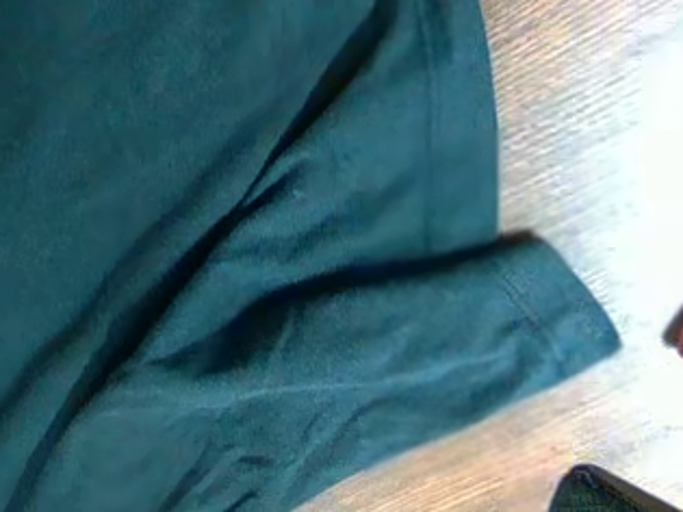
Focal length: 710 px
Input: What's the camera's distance to the point at (61,500) in centimeters? Leave out the unit.
Output: 34.0
Input: What's the camera's distance to the point at (493,497) in centimeters? Leave out the unit.
Output: 32.6
Input: What's the camera's distance to the point at (367,157) in centimeters? Leave out the unit.
Output: 27.3
Input: What's the camera's distance to the point at (534,463) in centimeters? Leave out the unit.
Output: 31.8
Input: What's the camera's distance to the point at (478,194) in centimeters? Leave out the unit.
Output: 27.7
